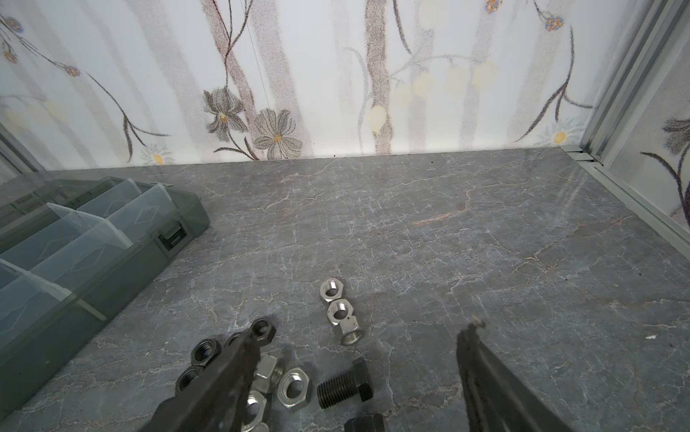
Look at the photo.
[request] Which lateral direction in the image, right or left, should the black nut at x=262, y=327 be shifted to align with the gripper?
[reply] right
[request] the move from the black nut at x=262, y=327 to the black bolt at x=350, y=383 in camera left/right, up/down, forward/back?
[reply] right by 0.087 metres, down by 0.014 metres, back by 0.055 metres
